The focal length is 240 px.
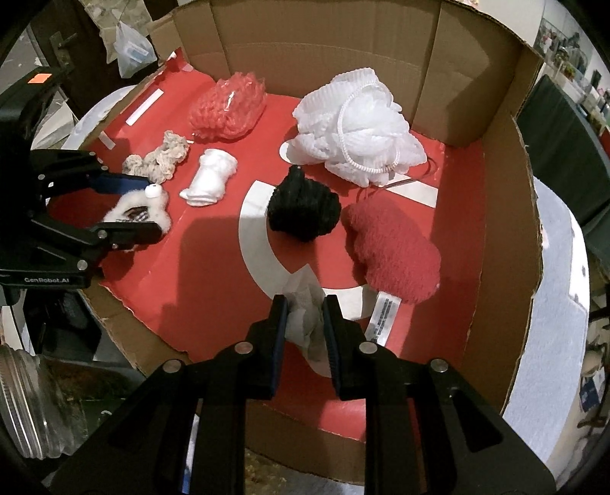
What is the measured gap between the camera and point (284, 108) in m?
0.214

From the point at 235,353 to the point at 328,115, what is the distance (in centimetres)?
13.3

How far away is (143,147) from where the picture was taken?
0.196 m

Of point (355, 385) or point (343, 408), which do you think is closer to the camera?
point (355, 385)

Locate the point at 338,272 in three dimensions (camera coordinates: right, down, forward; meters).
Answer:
(0.022, 0.018, 0.145)

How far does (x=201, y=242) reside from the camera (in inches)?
6.25

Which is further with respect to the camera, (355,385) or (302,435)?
(302,435)

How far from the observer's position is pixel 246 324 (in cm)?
13.5

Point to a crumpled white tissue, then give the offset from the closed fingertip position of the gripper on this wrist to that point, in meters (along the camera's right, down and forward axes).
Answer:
(307, 316), offset (0.001, -0.002, -0.021)

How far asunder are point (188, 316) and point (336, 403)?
10.7 centimetres

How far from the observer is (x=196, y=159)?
7.63 inches

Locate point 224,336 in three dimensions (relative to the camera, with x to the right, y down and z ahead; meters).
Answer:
(-0.048, 0.058, 0.131)

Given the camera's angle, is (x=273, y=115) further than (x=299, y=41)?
Yes

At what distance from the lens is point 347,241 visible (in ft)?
0.502

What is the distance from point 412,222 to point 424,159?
55mm

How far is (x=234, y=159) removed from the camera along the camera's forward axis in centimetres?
17.0

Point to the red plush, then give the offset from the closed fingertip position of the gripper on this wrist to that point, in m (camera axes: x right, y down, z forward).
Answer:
(392, 248), offset (0.047, -0.034, -0.010)

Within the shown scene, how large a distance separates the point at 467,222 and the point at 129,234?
9.19 inches

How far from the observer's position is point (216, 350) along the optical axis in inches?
5.00
